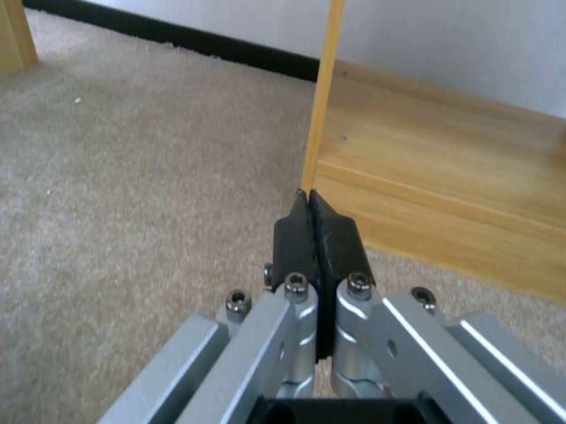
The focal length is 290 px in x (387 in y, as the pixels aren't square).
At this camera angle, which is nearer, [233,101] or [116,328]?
[116,328]

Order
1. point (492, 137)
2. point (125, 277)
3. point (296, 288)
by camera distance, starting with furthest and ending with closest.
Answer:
1. point (492, 137)
2. point (125, 277)
3. point (296, 288)

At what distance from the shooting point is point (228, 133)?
0.565m

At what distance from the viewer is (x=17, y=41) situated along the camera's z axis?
59.8cm

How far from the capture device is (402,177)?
14.82 inches

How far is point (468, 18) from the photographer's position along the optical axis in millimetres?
693

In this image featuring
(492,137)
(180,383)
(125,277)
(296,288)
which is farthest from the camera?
(492,137)

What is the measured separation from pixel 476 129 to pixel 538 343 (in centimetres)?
30.2

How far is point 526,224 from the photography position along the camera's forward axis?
1.192 feet

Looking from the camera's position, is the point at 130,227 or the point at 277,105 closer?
the point at 130,227

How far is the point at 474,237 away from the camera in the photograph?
381 mm

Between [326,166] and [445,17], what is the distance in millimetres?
569

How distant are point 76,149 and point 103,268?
0.219 meters

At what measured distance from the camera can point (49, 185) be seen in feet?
1.307

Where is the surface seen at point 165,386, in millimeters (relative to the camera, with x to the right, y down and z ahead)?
(-25, 28, 61)

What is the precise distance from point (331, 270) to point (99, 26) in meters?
1.019

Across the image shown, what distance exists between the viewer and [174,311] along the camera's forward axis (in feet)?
1.024

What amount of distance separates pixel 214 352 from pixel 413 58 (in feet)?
2.731

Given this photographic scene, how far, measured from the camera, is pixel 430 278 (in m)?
0.389

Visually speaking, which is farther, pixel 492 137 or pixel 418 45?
pixel 418 45

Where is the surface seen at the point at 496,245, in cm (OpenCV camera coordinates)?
(28.5, 3.4, 38.2)

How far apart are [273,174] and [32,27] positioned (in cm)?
76.4

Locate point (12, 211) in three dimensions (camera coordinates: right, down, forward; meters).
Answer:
(-0.343, 0.000, 0.358)
